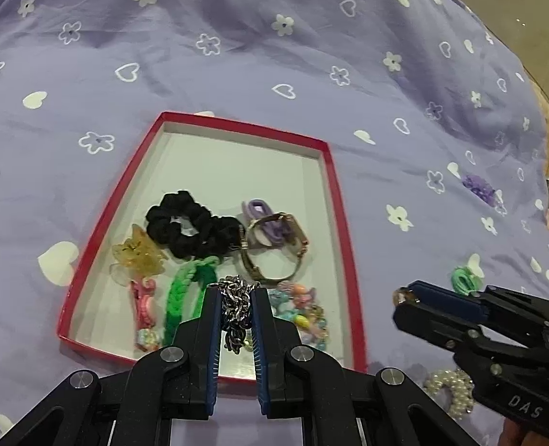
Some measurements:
Give the 3D distance separating the yellow translucent clip at <137, 258> and the pink trinket at <144, 304>. 3.8 centimetres
how far away is the purple scrunchie at <478, 186> from the camera in this shot 46.9 centimetres
What's the distance from my viewpoint to the purple bedspread at <152, 50>? 36.7 centimetres
Compare the depth of the yellow translucent clip at <137, 258> and the tray at <343, 241>; which is closer to the camera? the yellow translucent clip
How far apart, point to point, are the purple scrunchie at <478, 186> and the black scrunchie at <190, 231>? 52.0 centimetres
Say the depth of the pink trinket at <144, 304>. 18.6 centimetres
Can you tell how far the black scrunchie at <190, 231> is from the camera? 25.5 centimetres
What is the distance between the camera and the lilac clip at <260, 214>? 27.7 centimetres
